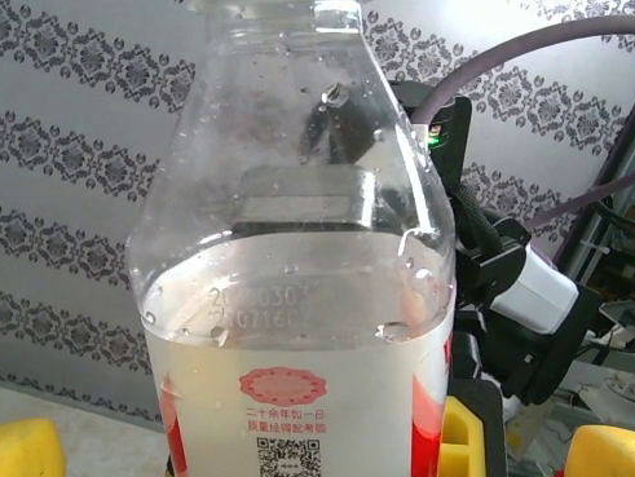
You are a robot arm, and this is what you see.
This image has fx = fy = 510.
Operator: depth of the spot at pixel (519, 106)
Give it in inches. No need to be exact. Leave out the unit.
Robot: 27
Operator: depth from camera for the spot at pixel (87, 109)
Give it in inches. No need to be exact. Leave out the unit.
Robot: 27
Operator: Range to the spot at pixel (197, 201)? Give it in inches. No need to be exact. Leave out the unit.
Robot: 3
